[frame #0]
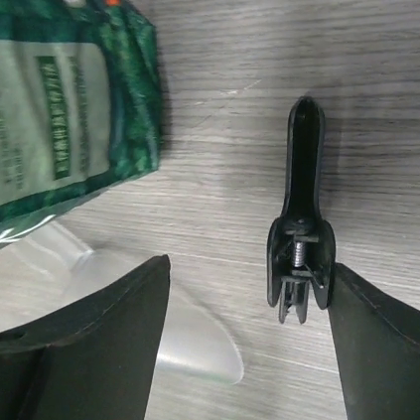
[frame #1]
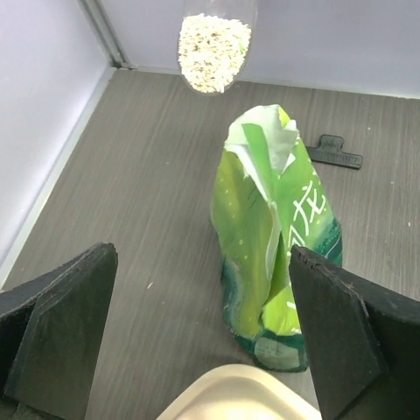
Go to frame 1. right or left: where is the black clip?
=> right
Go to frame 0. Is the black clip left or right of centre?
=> right
